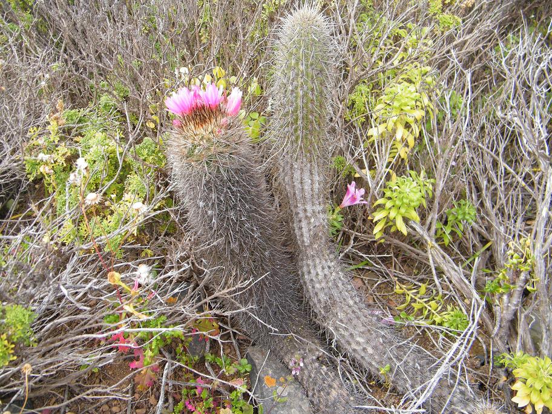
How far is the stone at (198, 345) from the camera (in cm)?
67.1
